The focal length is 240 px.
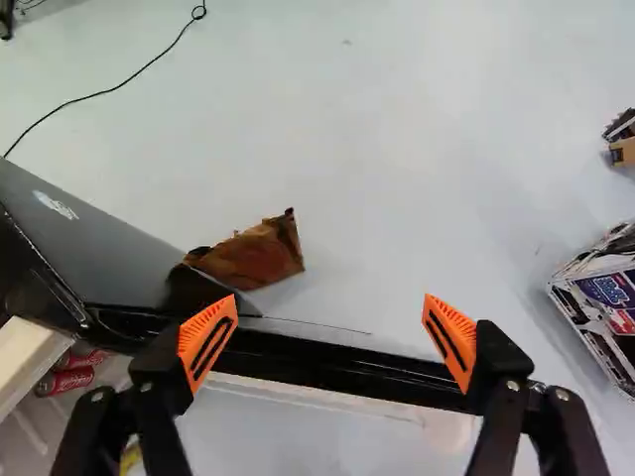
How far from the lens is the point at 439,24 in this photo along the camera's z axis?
1.619 meters

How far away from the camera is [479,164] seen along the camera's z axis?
4.213 ft

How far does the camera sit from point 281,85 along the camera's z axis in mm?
1419

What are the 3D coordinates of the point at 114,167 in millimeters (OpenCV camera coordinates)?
(-1120, -432, 1235)

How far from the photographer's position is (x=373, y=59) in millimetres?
1494

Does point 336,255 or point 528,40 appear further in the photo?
point 528,40

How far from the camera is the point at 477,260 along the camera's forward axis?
1126mm

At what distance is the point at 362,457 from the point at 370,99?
5.722 feet

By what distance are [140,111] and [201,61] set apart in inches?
19.51

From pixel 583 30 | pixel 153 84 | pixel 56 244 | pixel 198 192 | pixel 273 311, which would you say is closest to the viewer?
pixel 56 244

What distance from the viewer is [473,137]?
4.379 feet

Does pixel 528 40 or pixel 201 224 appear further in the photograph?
pixel 528 40

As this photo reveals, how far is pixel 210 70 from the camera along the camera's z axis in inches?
57.01

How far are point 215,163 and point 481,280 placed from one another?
4.727 feet

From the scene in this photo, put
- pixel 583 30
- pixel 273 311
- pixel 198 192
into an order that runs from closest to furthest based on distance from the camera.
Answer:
pixel 273 311, pixel 198 192, pixel 583 30

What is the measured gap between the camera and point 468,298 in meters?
1.070

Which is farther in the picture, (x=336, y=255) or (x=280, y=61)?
(x=280, y=61)

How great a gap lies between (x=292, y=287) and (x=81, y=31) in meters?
2.369

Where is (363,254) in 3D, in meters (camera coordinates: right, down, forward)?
(0.173, 0.027, 1.117)

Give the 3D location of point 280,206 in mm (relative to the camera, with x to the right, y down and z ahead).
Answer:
(-231, -208, 1182)

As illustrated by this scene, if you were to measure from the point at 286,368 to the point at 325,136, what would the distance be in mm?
1302

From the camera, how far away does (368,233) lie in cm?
114.8

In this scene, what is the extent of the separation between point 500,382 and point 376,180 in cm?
121.3
